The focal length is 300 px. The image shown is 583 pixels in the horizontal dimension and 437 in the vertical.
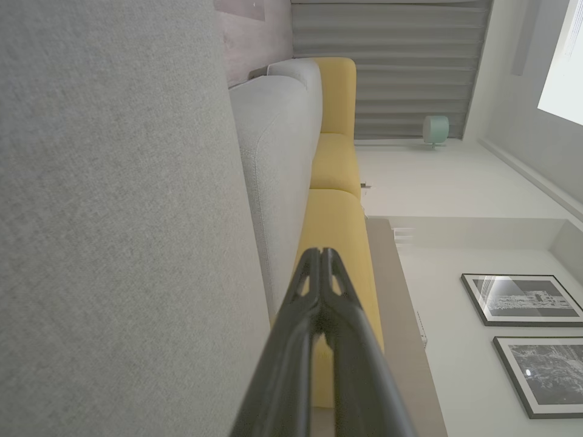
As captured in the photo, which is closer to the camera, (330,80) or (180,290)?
(180,290)

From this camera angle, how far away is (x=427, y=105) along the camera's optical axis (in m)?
3.528

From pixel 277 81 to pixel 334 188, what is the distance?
749 millimetres

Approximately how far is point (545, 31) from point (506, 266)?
7.639ft

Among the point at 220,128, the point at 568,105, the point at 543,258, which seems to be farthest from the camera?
the point at 568,105

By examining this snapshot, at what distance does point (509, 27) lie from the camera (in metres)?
2.927

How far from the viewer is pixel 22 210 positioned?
0.125 meters

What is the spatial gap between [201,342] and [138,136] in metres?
0.178

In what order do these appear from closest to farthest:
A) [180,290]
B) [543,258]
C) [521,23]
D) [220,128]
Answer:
[180,290] < [220,128] < [543,258] < [521,23]

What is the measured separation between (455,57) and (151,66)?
13.058 feet

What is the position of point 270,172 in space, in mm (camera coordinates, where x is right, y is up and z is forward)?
(-47, 106, 702)

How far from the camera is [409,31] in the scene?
3.180m

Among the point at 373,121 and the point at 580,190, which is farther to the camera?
the point at 373,121

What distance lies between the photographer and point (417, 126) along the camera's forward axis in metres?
3.671

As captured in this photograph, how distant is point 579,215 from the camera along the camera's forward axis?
6.225 feet

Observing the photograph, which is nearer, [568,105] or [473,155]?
[568,105]

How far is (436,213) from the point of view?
209.1 cm

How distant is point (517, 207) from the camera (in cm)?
208.1

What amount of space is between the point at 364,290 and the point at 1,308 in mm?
1044

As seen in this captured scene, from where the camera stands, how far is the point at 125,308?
7.04 inches

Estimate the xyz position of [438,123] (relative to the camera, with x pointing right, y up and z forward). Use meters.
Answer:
(1.699, 1.103, 3.319)

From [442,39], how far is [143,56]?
12.855 ft

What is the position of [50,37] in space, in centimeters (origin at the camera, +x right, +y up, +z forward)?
(-10.5, 7.9, 13.6)
